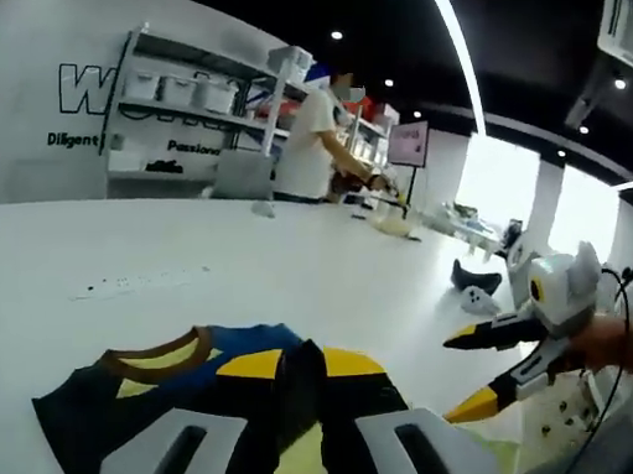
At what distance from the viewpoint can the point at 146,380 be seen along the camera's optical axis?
0.618 feet

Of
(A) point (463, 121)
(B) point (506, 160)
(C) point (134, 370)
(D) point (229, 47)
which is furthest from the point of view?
(A) point (463, 121)

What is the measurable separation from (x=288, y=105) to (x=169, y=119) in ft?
4.975

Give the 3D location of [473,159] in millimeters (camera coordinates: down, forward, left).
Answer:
(-1711, 4930, -3542)

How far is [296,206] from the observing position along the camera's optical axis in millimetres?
1343

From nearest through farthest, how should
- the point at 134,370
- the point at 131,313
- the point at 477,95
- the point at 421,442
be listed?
the point at 421,442, the point at 134,370, the point at 131,313, the point at 477,95

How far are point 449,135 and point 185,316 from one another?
641.7 cm

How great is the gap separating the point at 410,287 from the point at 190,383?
0.544m

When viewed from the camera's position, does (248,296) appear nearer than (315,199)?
Yes

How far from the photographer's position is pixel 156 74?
143.1cm

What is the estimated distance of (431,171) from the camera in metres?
5.532

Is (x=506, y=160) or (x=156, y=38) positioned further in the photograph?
(x=506, y=160)

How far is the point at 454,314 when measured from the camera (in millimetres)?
513

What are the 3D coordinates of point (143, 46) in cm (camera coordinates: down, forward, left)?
(-161.7, 140.1, 143.0)

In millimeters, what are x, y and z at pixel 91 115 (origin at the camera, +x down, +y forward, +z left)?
(-1070, 1471, 1957)

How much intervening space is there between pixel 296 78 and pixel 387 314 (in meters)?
2.752

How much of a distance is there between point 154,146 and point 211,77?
974 mm

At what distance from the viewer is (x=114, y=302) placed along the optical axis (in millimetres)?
281

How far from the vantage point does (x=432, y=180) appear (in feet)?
18.076

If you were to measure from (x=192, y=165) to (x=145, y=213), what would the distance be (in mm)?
2135

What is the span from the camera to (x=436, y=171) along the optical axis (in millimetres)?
5464

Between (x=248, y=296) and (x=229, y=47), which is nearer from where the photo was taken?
(x=248, y=296)

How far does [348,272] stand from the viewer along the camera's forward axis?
2.055 ft
